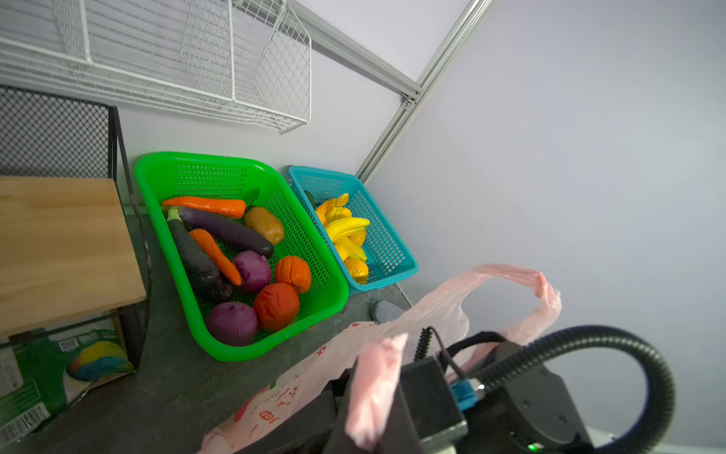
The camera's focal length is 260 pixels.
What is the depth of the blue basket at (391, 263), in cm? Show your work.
Physical span ≈ 35.5 cm
Edge pixels: (321, 169), (388, 285)
Span in the image = √((388 − 321)² + (285 − 169)²) = 134 px
Distance from the camera = focal length × physical span / span in the image = 260 × 35.5 / 134 = 68.9 cm
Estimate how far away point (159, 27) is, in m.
0.325
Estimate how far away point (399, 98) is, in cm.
72.1
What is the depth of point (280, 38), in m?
0.422
